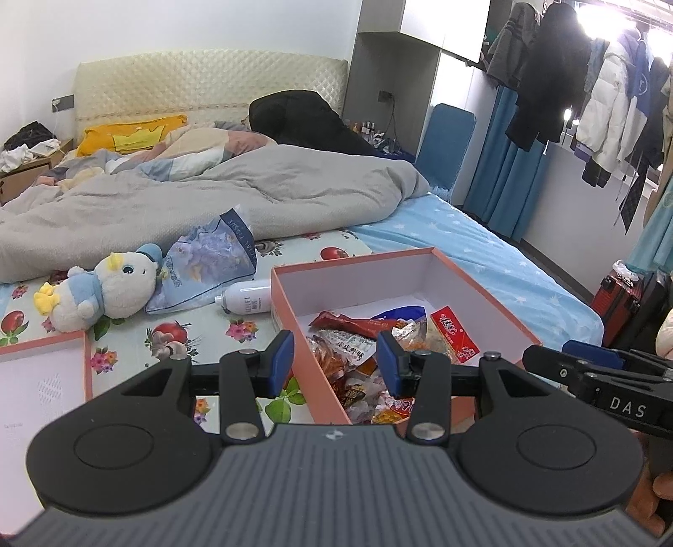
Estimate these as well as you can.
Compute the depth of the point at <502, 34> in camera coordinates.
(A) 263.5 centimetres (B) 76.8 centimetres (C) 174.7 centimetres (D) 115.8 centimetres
(D) 115.8 centimetres
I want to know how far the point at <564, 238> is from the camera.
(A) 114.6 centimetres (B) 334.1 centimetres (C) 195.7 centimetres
(C) 195.7 centimetres
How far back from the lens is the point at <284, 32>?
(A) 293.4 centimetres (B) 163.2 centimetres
(B) 163.2 centimetres
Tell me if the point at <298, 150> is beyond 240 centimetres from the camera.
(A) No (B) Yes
(A) No
